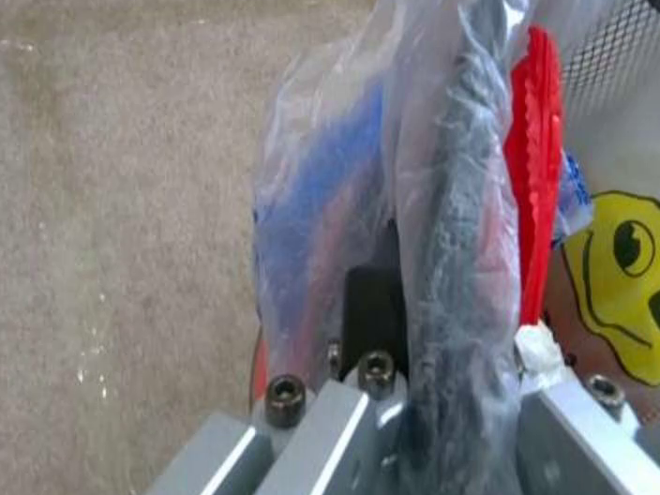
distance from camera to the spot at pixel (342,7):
76.9 centimeters
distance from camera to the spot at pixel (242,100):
62.8 centimeters
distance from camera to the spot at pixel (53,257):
48.0 centimeters
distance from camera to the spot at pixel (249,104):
62.9 centimeters
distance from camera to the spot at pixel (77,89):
56.0 centimeters
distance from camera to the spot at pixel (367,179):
12.0 centimeters
